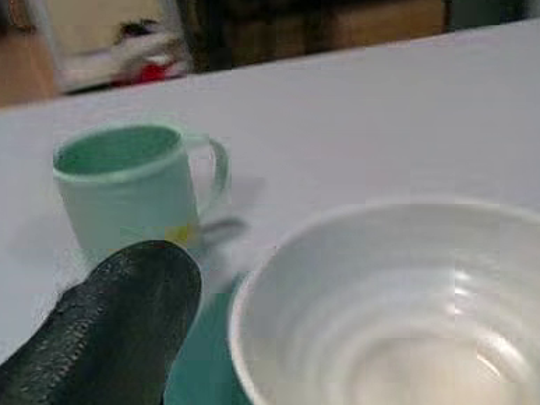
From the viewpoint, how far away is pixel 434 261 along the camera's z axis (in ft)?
0.896

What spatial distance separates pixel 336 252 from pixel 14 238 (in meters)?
0.260

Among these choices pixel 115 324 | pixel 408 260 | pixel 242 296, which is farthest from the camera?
pixel 408 260

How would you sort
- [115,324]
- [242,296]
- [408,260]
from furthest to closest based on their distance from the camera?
1. [408,260]
2. [242,296]
3. [115,324]

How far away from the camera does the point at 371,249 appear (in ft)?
0.907

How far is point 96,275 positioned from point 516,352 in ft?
0.697

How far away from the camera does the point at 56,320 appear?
74mm

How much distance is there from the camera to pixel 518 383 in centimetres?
23.2

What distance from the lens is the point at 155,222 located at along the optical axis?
1.098 feet

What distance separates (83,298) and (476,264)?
22.4 centimetres

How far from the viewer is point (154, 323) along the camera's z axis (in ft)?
0.271

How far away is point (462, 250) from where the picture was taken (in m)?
0.267

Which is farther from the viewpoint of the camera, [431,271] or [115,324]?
[431,271]

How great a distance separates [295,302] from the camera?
259 millimetres

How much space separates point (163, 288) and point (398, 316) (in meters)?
0.206

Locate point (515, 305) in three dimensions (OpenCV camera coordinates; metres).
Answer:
(0.112, 0.047, 0.247)

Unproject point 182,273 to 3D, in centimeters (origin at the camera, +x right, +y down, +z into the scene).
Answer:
(-1.5, 1.2, 9.7)

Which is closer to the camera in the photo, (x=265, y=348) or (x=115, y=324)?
(x=115, y=324)

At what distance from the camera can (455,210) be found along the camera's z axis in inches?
10.55

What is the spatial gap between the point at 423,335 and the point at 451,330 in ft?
0.044

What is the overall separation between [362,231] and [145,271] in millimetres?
197

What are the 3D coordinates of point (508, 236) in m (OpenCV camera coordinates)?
(0.111, 0.016, 0.254)

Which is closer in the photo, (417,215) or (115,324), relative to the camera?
(115,324)
